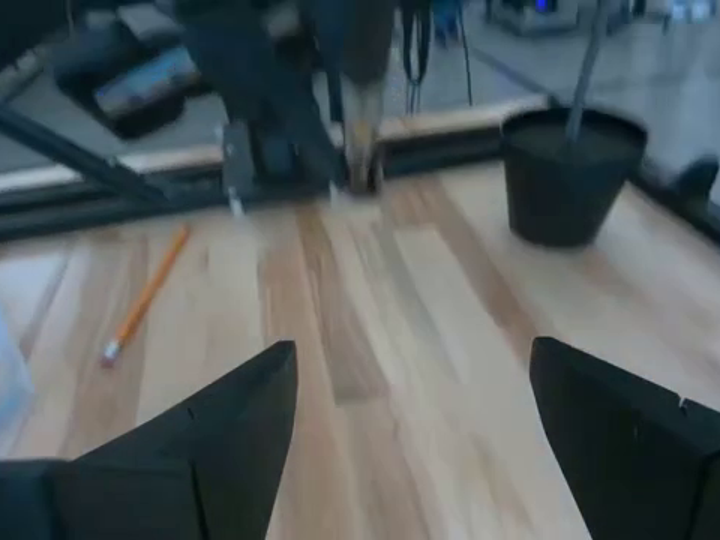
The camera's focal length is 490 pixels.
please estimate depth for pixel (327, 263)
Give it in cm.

44.4

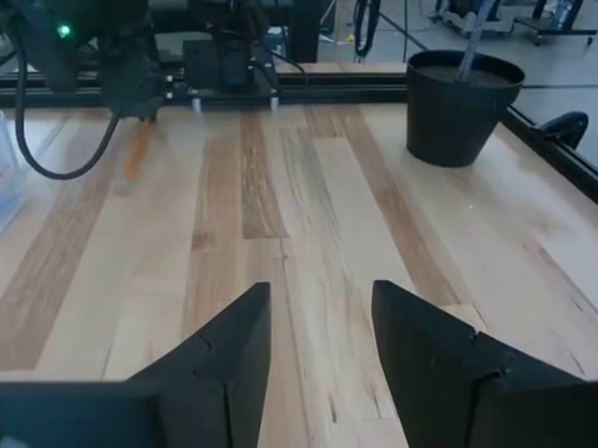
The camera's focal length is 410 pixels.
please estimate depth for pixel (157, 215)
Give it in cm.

36.5

